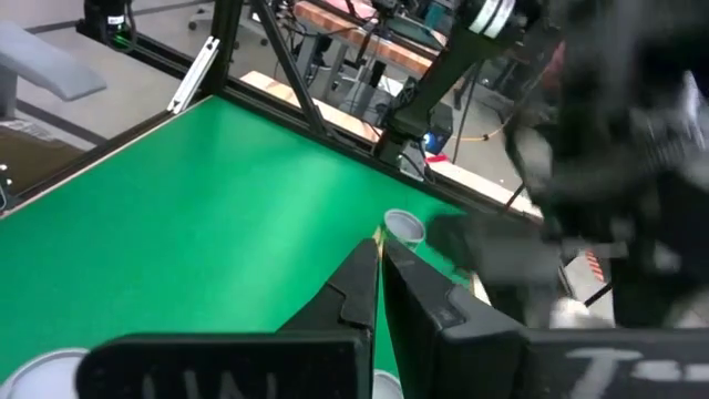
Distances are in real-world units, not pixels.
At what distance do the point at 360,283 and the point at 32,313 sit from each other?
36.7 centimetres

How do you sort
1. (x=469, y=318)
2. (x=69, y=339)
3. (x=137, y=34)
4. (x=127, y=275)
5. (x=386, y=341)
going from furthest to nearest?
(x=137, y=34)
(x=386, y=341)
(x=127, y=275)
(x=69, y=339)
(x=469, y=318)

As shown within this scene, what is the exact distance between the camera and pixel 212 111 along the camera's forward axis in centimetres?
66.1

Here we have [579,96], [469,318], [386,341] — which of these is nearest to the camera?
[469,318]

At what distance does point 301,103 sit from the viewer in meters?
0.687

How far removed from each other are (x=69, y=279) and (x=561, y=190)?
1.351 feet

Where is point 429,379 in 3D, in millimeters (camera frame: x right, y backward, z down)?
(14, -65, 33)

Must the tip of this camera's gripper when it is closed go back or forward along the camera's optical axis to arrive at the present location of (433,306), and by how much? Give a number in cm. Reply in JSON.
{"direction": "back", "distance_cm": 4.3}

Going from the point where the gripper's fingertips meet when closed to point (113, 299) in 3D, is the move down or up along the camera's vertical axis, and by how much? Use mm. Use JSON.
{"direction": "down", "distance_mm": 78}

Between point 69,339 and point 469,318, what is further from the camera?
point 69,339

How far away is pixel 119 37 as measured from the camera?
0.707 m

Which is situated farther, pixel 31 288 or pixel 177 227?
pixel 177 227

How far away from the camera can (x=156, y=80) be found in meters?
0.683

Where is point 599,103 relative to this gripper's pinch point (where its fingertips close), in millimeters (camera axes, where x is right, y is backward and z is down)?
(102, -53, -61)

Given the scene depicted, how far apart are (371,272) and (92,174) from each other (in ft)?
1.611

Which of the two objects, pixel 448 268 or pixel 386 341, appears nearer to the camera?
pixel 386 341

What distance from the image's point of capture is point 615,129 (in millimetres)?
159

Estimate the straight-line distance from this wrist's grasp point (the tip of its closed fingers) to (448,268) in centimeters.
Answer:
48.5

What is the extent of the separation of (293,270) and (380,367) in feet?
0.494

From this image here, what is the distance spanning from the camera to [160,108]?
0.616 m

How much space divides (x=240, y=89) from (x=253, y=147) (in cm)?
20.0

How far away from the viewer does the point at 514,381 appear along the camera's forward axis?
3.8 centimetres

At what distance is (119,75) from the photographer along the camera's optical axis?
0.649 metres

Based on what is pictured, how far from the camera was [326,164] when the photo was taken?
0.668m

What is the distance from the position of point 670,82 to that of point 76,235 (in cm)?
48.6

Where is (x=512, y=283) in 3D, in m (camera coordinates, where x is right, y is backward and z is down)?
(0.068, -0.152, 0.036)

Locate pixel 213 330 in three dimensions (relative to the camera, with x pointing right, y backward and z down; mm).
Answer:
(-136, -352, 130)
